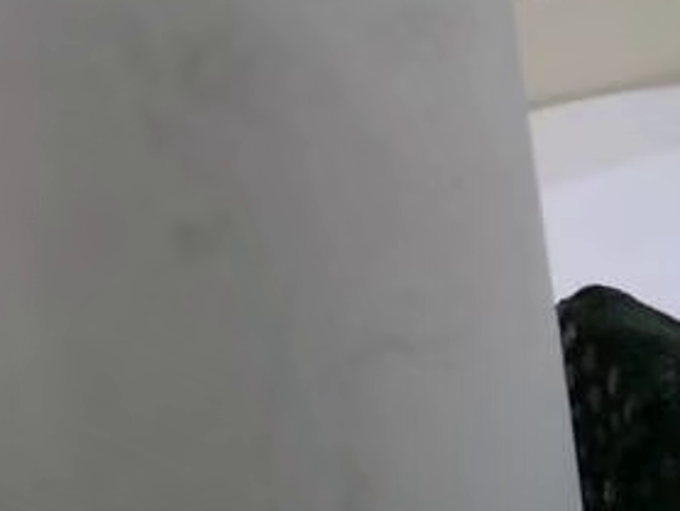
- Of the two, pixel <634, 343> and pixel <434, 113>, which is closest to the camera?
- Pixel <434, 113>.
- camera to pixel <360, 272> distance pls
- 5.5 cm.
- What's the camera depth reading for pixel <527, 331>?
- 6.4 cm.
- Report the point-to-point distance between pixel <360, 272> and pixel <527, 331>.
- 1.4 cm.
- Give me the range from the camera to pixel <377, 382>.
- 5.6 cm.
- Tell me the distance from the camera to pixel <353, 196>.
- 5.5 cm.
- For this image, determine the depth of pixel <507, 189>.
- 6.2 cm.
